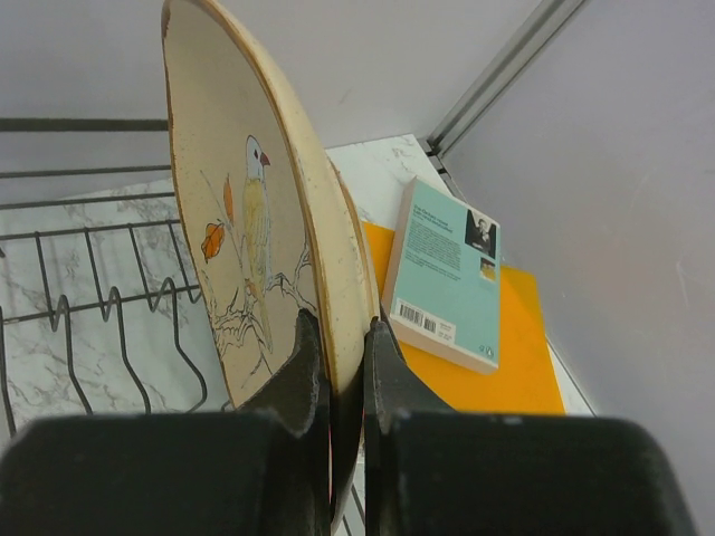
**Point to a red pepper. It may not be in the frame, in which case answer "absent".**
absent

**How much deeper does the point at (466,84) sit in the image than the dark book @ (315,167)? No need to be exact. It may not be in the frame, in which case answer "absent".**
absent

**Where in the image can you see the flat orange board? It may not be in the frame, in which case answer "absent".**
(492,380)

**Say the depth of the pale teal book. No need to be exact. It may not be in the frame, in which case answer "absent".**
0.45m

